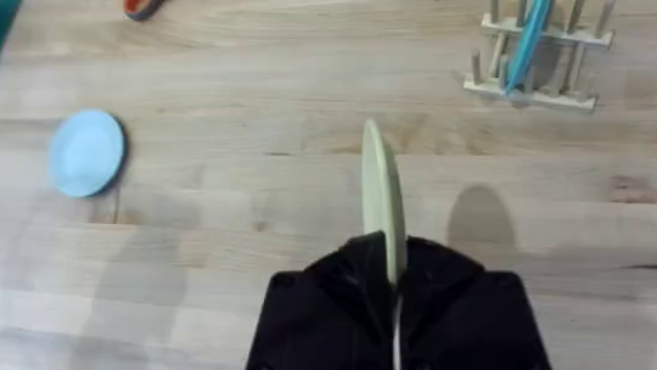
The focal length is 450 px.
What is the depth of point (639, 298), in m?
0.401
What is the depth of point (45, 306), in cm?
55.3
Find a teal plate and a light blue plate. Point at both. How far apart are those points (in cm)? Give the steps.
Teal plate: at (529, 37), depth: about 34.6 cm
Light blue plate: at (86, 152), depth: about 56.9 cm
Difference in the image plane: about 50.1 cm
Depth difference = 56.9 - 34.6 = 22.3 cm
Distance = sqrt(difference in the image plane^2 + depth difference^2) = sqrt(50.1^2 + 22.3^2) = 54.8 cm
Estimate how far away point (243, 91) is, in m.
0.533
